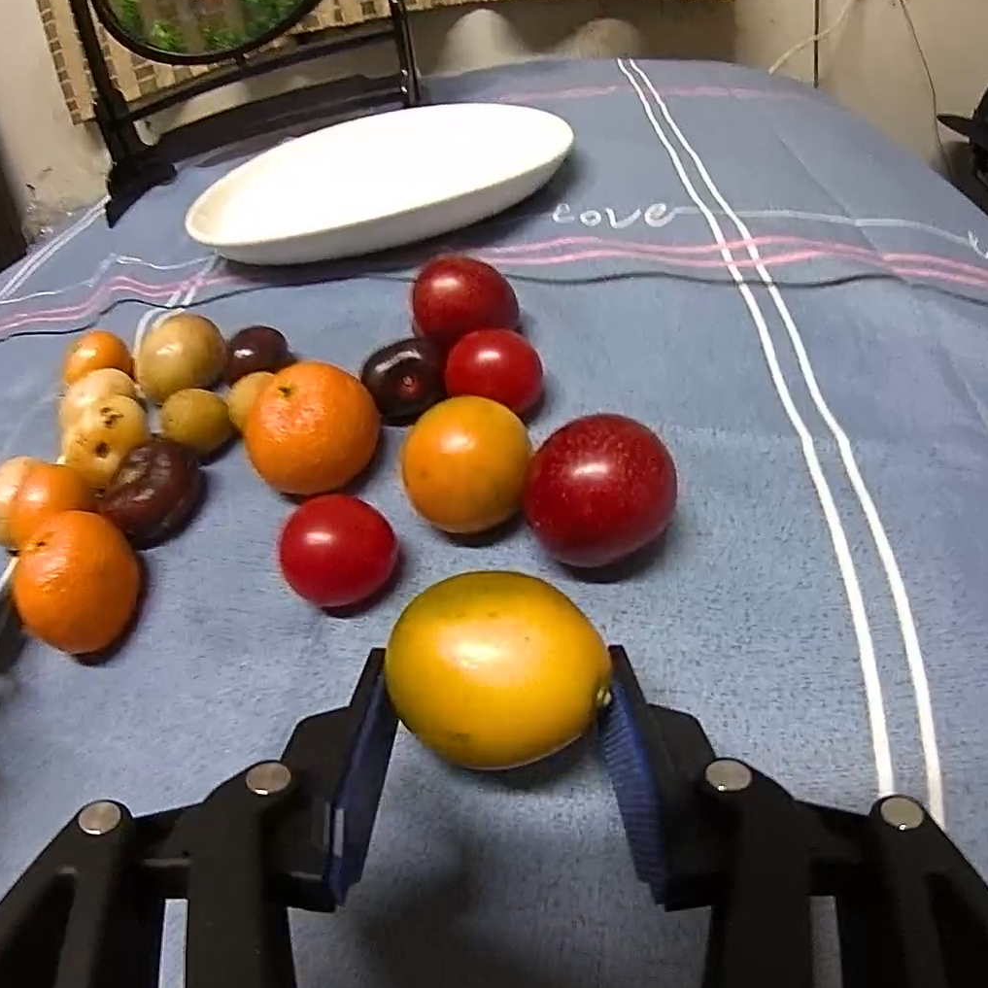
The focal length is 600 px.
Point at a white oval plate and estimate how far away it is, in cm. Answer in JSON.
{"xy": [371, 183], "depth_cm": 36.9}
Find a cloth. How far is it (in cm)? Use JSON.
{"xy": [937, 521], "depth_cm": 14.9}
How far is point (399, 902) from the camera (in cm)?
11.0
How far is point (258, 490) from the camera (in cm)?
19.6
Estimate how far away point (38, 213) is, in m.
1.123
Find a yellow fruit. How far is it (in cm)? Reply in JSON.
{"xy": [495, 665], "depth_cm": 9.8}
